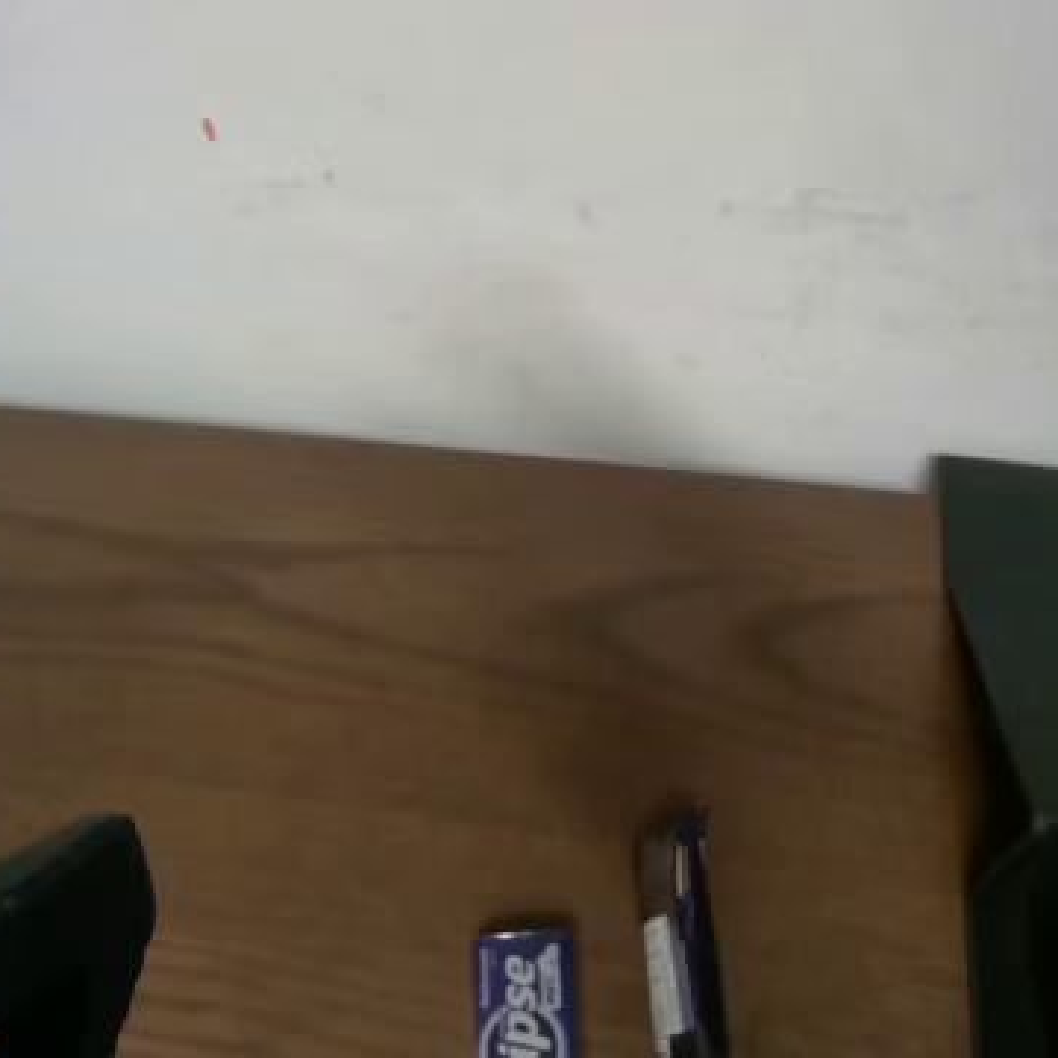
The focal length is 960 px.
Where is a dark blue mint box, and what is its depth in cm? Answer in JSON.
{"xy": [524, 956], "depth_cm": 36.4}
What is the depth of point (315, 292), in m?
0.508
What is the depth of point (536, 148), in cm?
42.7
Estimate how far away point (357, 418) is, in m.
0.577
